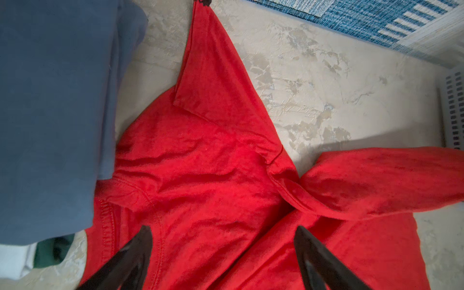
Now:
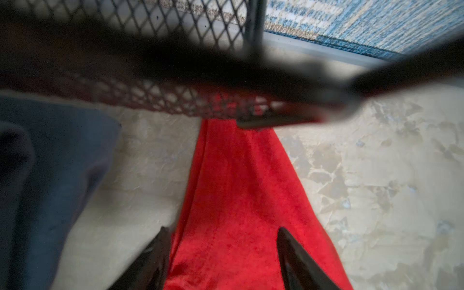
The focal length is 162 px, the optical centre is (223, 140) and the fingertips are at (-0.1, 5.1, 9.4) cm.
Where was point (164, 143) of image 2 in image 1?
[168, 41]
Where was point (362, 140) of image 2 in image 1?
[282, 55]
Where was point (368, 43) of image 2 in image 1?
[288, 5]
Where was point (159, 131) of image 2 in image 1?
[165, 35]
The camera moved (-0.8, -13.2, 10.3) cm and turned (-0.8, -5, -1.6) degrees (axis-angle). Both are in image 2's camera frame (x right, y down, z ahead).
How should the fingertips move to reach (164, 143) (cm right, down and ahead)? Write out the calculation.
Match in image 1: (168, 41)
Lens distortion: small, but non-square pixels can throw off triangulation
Estimated depth: about 12.0 cm
Right of the camera = (x - centre x) * depth / focal length = (164 - 223) * 12.0 / 162 = -4.4 cm
Down from the camera = (y - centre y) * depth / focal length = (143 - 140) * 12.0 / 162 = 0.2 cm
From the fingertips = (right, down, depth) - fingertips = (-4.4, 0.2, 12.0) - (-0.1, 5.1, 9.4) = (-4.3, -4.9, 2.6) cm
Between the fingers? no
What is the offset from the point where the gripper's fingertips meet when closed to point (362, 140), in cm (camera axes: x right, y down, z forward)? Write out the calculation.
Match in image 1: (282, 55)
Lens distortion: small, but non-square pixels can throw off triangulation
Estimated depth: about 15.1 cm
Right of the camera = (x - centre x) * depth / focal length = (362 - 223) * 15.1 / 162 = 13.0 cm
Down from the camera = (y - centre y) * depth / focal length = (140 - 140) * 15.1 / 162 = 0.0 cm
From the fingertips = (right, down, depth) - fingertips = (13.0, 0.0, 15.1) - (-0.1, 5.1, 9.4) = (13.1, -5.1, 5.7) cm
Between the fingers? no
